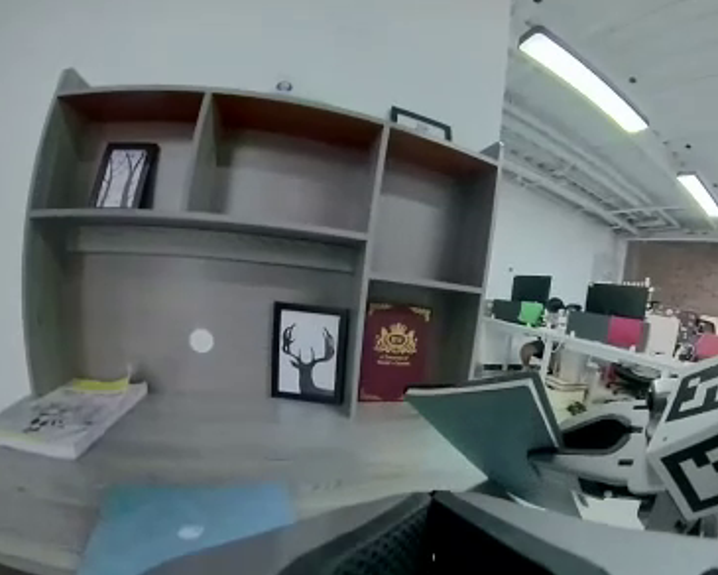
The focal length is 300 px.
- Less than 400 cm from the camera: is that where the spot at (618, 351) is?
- yes
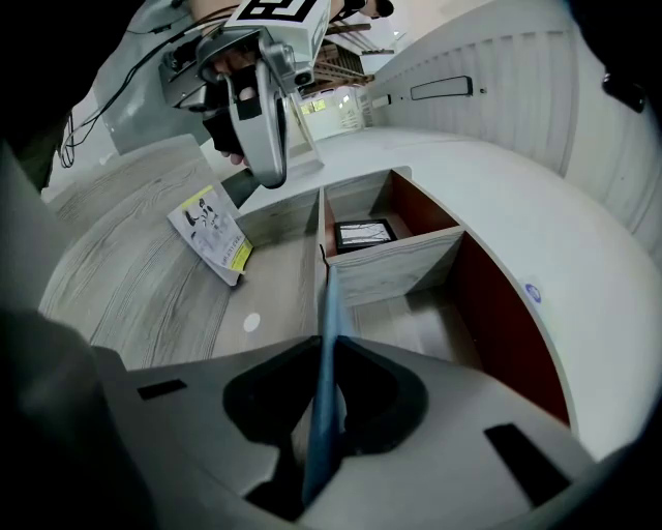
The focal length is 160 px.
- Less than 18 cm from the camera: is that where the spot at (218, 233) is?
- no
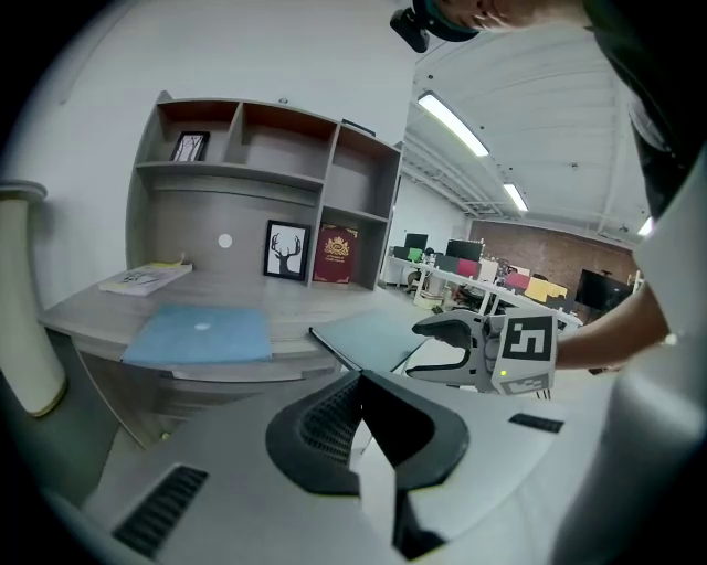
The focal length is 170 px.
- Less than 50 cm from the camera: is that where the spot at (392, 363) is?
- yes
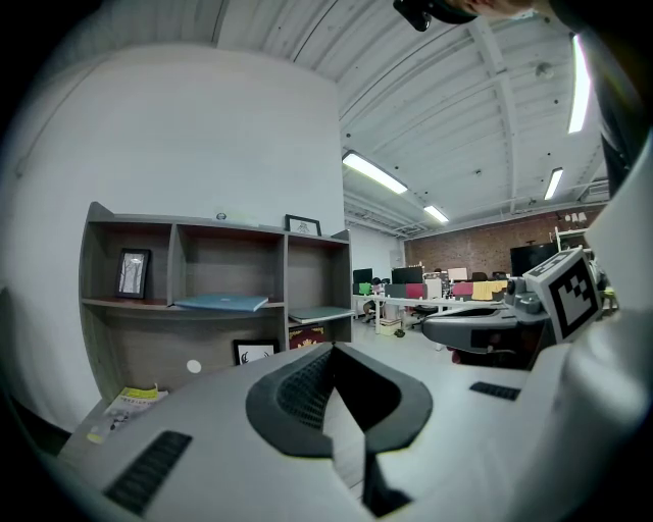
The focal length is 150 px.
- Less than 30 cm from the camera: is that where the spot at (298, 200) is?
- no
